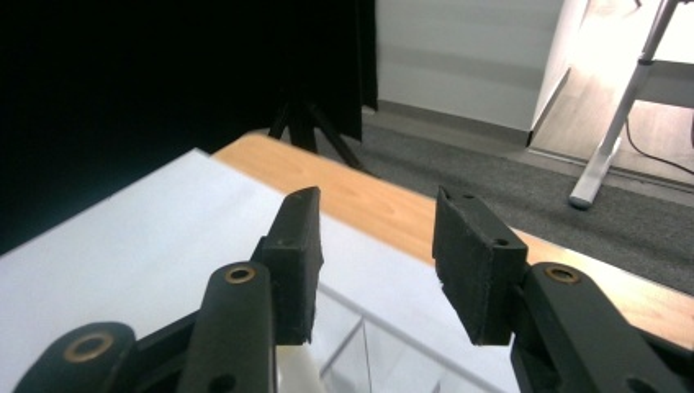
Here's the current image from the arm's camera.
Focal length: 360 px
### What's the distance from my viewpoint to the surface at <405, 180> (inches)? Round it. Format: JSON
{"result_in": 57}

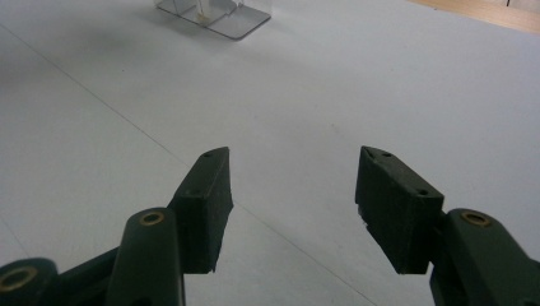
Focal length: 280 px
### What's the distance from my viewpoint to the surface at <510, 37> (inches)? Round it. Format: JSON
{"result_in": 10}

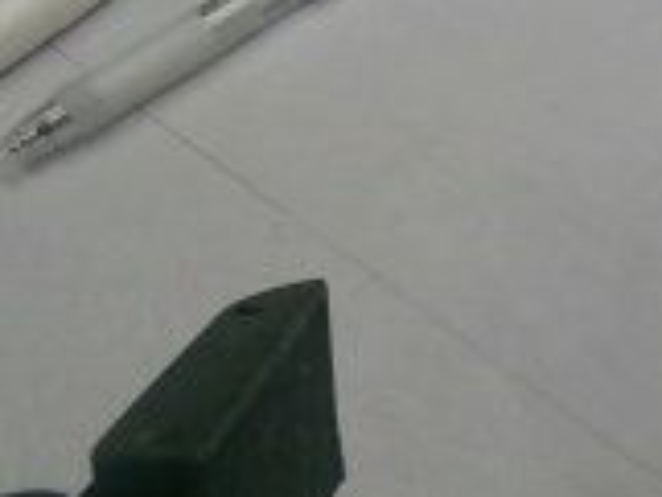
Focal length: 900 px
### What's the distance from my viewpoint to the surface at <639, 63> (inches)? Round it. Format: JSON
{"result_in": 8}

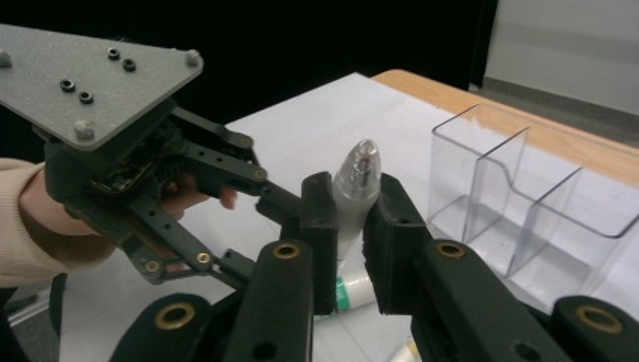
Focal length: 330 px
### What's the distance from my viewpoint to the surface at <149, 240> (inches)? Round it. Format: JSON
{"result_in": 6}

